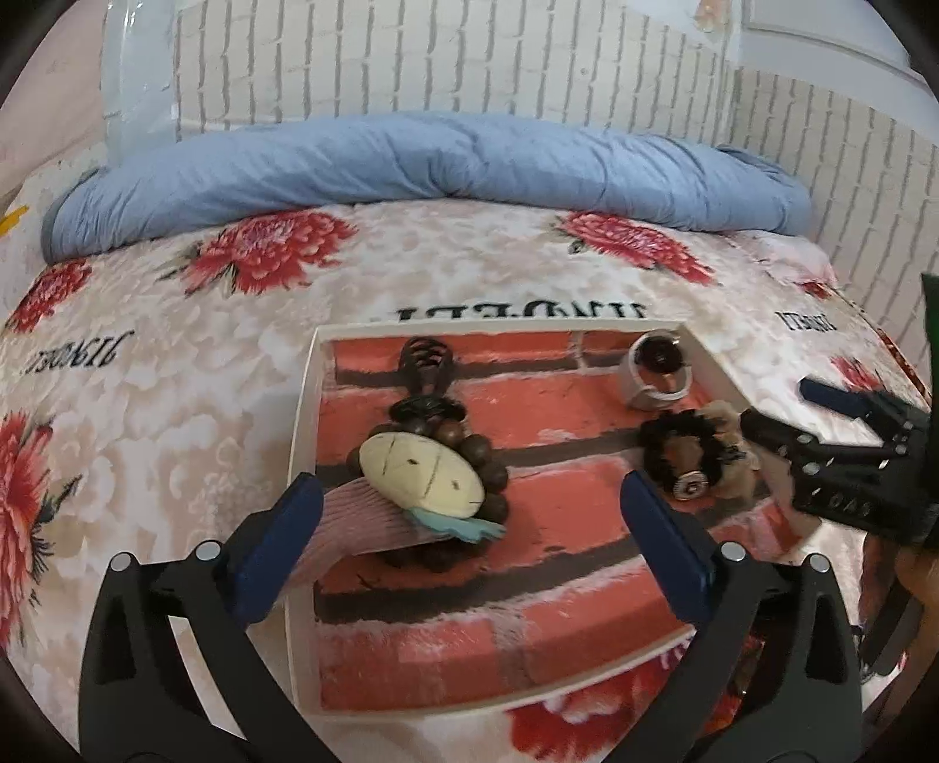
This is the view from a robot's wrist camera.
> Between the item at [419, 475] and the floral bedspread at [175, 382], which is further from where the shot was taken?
floral bedspread
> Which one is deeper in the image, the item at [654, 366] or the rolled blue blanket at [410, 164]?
rolled blue blanket
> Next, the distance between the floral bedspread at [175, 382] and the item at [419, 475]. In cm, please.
23.7
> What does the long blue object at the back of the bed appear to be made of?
It appears to be made of soft fabric.
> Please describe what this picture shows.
The picture shows a shallow, brick-patterned tray holding several small accessories on a floral-patterned cover, with gripper jaws in the foreground, another gripper at the right and a long roll of blue fabric behind.
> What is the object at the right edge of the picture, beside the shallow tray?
A black mechanical gripper
